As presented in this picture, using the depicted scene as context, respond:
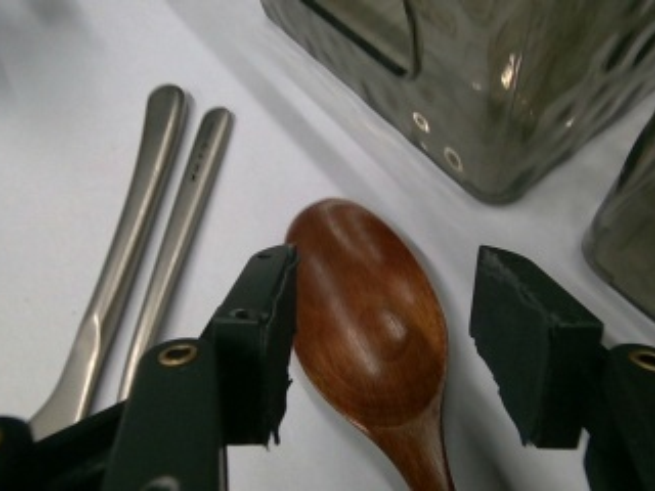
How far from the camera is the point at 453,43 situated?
0.334ft

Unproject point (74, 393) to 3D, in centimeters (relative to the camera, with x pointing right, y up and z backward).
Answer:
(-7.7, -4.5, -13.8)

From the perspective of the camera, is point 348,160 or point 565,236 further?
point 348,160

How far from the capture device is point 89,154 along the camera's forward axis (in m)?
0.192

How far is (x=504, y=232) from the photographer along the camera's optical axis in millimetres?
133

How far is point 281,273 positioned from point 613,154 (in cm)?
11.6

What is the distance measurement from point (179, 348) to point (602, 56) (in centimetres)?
11.4

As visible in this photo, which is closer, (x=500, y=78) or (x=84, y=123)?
(x=500, y=78)

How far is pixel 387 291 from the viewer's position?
10.2cm

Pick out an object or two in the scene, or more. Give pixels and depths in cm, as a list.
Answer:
- wooden spoon [369,316]: 10.0 cm

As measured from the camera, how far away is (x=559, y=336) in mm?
65

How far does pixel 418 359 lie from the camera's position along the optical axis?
96 mm

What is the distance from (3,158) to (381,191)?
17.6cm

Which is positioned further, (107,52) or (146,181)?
(107,52)

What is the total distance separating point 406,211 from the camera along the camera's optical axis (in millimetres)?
143

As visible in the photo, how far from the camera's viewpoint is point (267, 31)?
0.665 feet

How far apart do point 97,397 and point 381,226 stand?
0.335ft

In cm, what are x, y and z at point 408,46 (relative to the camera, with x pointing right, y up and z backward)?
(2.2, 5.3, -11.8)
